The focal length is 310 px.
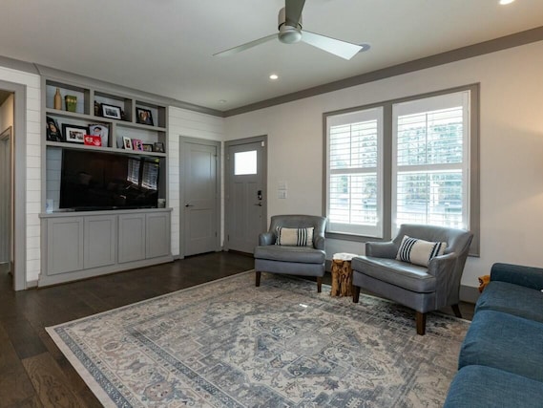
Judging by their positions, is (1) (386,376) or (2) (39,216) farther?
(2) (39,216)

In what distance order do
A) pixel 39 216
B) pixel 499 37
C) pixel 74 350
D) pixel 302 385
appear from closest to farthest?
pixel 302 385
pixel 74 350
pixel 499 37
pixel 39 216

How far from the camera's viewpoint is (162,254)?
5103 mm

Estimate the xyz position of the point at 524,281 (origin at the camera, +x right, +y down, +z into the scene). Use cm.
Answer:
(195, 60, 239)

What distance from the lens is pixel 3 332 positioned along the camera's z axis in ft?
8.50

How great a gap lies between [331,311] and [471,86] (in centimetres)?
282

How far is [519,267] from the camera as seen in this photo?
2.49 m

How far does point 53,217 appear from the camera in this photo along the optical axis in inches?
154

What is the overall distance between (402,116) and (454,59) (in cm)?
77

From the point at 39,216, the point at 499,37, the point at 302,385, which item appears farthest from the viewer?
the point at 39,216

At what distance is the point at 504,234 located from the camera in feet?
10.5

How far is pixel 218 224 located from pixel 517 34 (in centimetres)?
504

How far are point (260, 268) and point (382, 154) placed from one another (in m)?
2.16

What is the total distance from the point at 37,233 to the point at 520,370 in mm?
4769

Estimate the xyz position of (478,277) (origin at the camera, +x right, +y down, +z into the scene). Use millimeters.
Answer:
(2238, 796, 3349)

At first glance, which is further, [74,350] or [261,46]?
[261,46]

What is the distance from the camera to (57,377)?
198 cm

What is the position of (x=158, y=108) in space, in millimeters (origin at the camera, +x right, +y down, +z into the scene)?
(-1941, -1642, 5250)

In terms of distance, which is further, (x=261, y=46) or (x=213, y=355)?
(x=261, y=46)

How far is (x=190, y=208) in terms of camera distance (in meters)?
5.57

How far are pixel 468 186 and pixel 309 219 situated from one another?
197 centimetres

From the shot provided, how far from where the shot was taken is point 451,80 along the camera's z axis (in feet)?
11.4

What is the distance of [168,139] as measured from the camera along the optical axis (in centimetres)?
520
